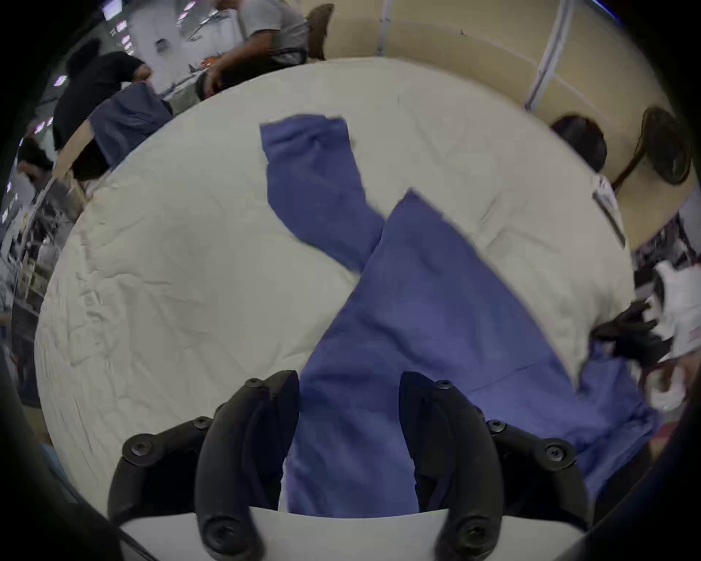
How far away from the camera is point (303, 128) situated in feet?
0.578

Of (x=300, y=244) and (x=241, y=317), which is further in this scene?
(x=300, y=244)

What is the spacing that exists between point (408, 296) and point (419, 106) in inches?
13.13

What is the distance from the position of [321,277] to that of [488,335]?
4.96 inches

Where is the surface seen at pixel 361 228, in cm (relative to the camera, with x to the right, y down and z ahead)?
(0.8, -4.1, 15.3)

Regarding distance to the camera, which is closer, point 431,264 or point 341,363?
point 341,363

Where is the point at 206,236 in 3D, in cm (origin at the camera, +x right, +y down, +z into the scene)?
(-12.7, -4.0, 15.2)

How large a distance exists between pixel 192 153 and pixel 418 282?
13.19 inches

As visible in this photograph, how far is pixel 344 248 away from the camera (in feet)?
0.482

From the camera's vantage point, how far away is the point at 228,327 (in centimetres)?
12.5

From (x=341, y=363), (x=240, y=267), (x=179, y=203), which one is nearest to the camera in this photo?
(x=341, y=363)

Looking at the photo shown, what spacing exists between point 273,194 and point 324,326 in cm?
12.3

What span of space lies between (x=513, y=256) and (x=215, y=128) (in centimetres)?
43.5

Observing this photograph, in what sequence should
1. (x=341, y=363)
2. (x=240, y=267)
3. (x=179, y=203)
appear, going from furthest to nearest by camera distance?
(x=179, y=203)
(x=240, y=267)
(x=341, y=363)

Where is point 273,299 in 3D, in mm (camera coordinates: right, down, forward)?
(-52, 12, 134)

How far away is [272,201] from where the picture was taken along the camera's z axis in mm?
163

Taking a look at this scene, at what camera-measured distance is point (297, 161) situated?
0.562ft

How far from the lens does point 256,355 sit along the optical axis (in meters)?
0.120

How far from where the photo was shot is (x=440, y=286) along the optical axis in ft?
0.446

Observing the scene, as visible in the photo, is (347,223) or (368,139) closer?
(347,223)

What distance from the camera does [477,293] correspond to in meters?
0.136

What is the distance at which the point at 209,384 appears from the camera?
110mm

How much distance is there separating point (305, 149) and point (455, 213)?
0.154 meters
